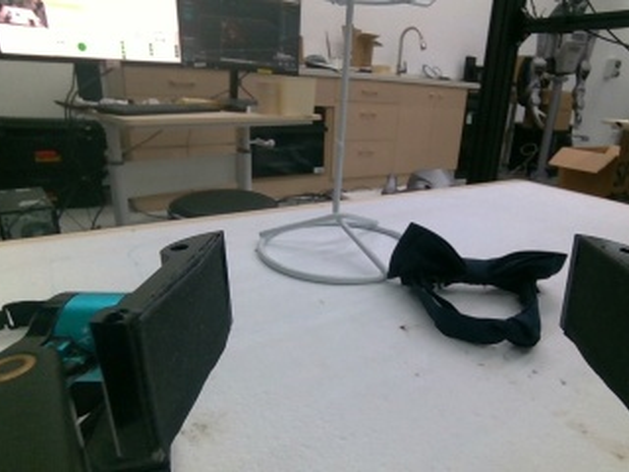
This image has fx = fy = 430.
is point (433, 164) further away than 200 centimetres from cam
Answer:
yes
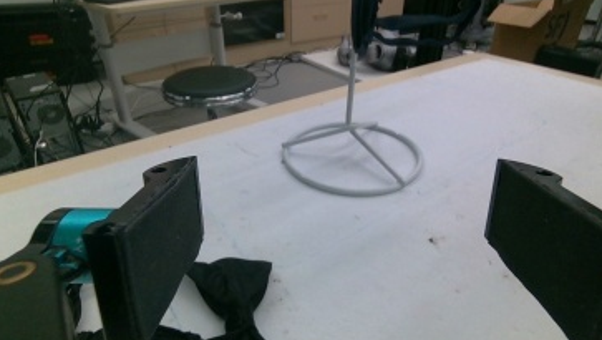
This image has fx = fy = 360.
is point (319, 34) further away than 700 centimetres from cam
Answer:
no
